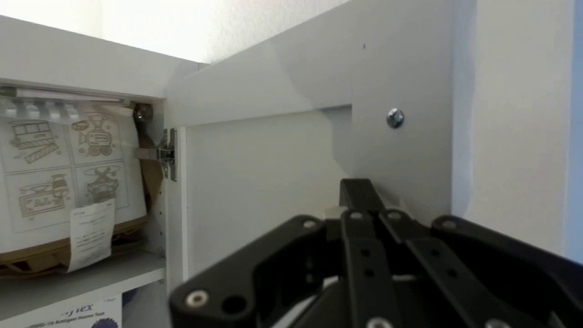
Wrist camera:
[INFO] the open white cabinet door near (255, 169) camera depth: 28.4 cm
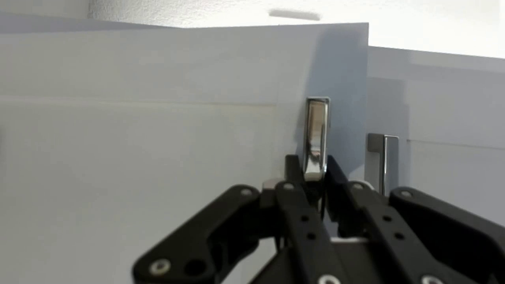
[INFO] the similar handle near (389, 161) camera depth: 25.4 cm
